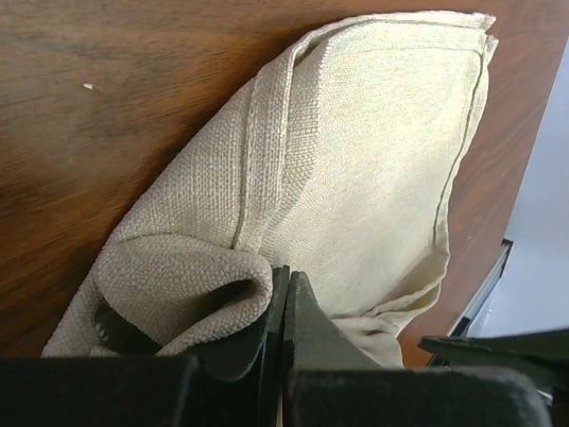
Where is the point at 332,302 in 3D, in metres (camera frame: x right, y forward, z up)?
(0.024, 0.200, -0.043)

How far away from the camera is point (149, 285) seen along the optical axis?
0.330 ft

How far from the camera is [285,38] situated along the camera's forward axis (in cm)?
11.8

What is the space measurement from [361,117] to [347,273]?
7.9 cm

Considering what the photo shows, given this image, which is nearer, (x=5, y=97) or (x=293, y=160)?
(x=5, y=97)

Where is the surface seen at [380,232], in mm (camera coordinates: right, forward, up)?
(50, 213, -10)

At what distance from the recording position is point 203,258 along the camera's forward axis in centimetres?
10.3

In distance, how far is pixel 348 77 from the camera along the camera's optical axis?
14.3 centimetres

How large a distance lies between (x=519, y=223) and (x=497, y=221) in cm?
17.1

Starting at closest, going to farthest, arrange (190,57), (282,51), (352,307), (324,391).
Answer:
1. (324,391)
2. (190,57)
3. (282,51)
4. (352,307)

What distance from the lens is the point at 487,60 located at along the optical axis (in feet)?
0.756

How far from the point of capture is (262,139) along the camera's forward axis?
4.46 inches

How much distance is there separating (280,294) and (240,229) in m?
0.021

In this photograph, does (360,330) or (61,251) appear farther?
(360,330)

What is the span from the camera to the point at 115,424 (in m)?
0.031

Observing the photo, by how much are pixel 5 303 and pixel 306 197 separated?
92mm

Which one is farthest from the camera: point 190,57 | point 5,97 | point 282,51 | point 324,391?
point 282,51

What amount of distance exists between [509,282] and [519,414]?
790 mm

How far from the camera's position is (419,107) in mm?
193

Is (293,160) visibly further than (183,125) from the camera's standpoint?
Yes

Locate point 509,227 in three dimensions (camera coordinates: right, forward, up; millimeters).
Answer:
(378, 670, -24)

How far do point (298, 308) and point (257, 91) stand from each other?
0.058 m

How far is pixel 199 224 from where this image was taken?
110 mm
